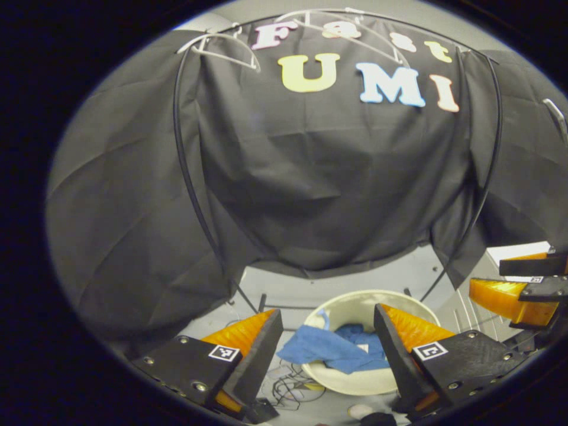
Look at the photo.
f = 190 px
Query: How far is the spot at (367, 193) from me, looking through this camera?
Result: About 88.3 centimeters
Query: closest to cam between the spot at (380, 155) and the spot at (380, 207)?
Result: The spot at (380, 155)
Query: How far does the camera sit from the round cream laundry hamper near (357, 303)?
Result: About 61.1 centimeters
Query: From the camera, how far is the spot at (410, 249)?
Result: About 111.2 centimeters
